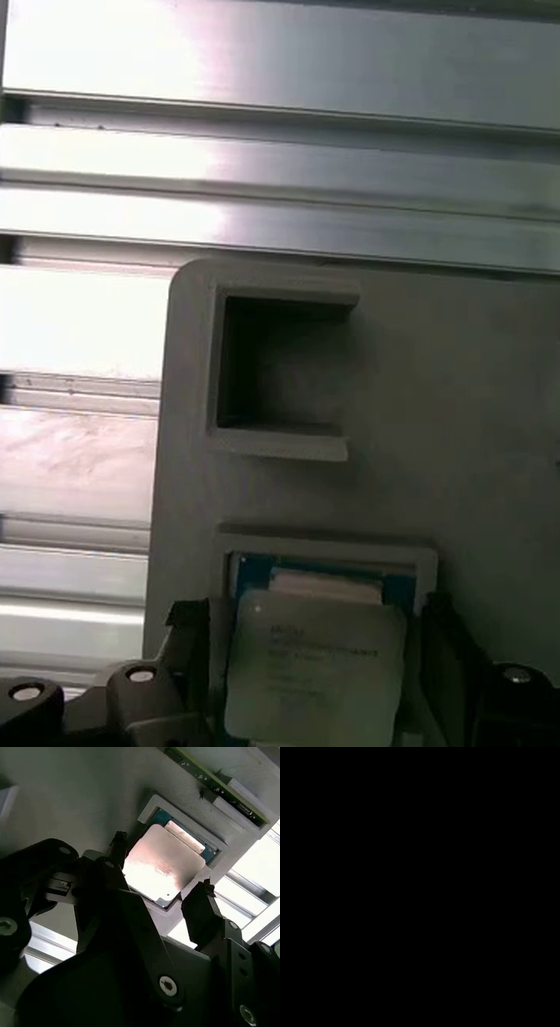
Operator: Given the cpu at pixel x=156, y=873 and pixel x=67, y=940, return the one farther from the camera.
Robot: Pixel x=67, y=940.
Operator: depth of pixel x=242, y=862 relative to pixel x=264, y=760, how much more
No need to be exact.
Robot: Around 0.04 m.
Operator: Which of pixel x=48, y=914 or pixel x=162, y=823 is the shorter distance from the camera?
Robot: Pixel x=162, y=823.
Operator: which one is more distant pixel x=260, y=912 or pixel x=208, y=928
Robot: Pixel x=260, y=912.
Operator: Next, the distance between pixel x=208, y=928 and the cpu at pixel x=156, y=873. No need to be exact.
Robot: Around 0.05 m.
